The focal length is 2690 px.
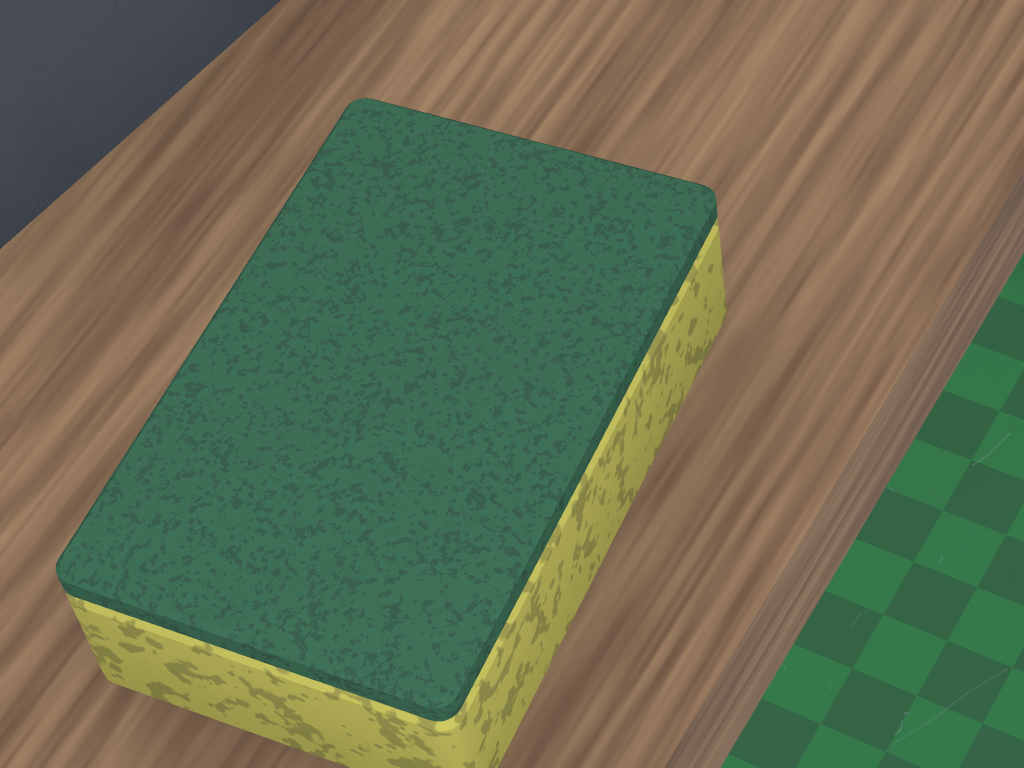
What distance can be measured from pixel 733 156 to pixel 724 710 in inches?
4.45

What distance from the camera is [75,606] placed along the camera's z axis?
0.435 m

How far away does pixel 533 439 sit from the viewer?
43.3 centimetres

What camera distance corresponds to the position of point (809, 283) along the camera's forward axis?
489 mm

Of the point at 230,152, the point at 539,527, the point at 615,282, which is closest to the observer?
the point at 539,527

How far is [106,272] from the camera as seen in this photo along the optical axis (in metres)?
0.512

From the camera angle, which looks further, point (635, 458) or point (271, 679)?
point (635, 458)

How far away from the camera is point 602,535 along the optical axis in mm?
452

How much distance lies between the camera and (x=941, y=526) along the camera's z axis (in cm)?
152.4

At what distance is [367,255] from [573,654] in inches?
3.02

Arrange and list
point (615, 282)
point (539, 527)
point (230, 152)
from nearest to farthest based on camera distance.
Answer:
point (539, 527) → point (615, 282) → point (230, 152)

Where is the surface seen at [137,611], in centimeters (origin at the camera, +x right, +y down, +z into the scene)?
(-5.9, 3.6, 42.5)

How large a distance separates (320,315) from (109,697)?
0.073 metres

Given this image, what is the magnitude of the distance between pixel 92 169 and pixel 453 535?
0.471 ft

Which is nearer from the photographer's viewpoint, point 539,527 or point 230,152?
point 539,527

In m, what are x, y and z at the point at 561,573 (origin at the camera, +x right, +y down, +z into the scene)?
(0.008, 0.031, 0.437)

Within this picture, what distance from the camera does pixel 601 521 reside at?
44.9cm

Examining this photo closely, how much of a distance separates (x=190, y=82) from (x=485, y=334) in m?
0.122

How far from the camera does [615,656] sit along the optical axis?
1.465 feet

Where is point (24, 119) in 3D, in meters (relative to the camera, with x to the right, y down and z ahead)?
(-0.092, -0.050, 0.506)

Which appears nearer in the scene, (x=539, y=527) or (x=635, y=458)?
(x=539, y=527)

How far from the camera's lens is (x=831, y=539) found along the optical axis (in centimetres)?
47.4

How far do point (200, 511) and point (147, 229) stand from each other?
0.100 metres
